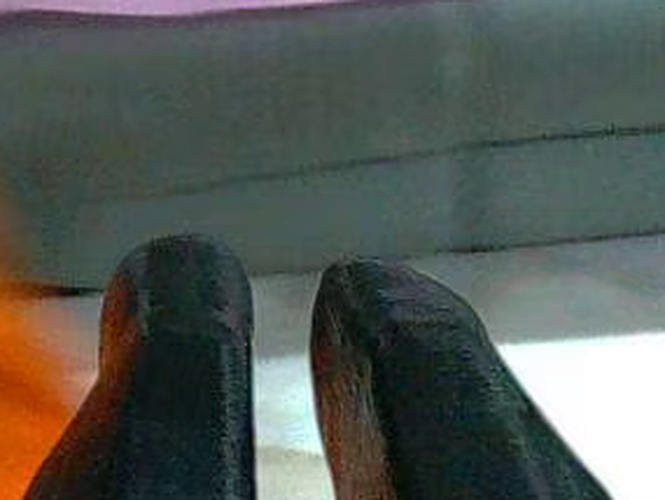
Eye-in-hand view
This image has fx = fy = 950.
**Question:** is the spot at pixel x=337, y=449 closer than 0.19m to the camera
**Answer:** Yes.

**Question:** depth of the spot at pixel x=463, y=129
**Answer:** Approximately 0.936m.

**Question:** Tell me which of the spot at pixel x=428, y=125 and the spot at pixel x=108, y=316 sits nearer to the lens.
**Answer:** The spot at pixel x=108, y=316 is closer to the camera.

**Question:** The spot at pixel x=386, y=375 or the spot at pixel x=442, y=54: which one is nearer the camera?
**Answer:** The nearer one is the spot at pixel x=386, y=375.

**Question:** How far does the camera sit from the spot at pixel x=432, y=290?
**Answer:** Looks like 0.090m.

